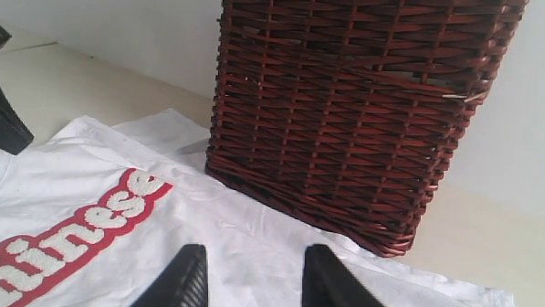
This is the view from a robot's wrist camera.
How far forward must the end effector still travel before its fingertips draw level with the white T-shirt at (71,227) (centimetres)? 28.5
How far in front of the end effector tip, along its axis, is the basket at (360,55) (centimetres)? 33.5
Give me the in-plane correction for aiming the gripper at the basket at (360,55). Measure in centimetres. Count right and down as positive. (10.6, -0.6)
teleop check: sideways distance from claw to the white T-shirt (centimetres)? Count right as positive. -17.2
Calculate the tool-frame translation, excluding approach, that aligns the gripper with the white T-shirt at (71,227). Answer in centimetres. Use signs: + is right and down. (-17.2, 15.1)
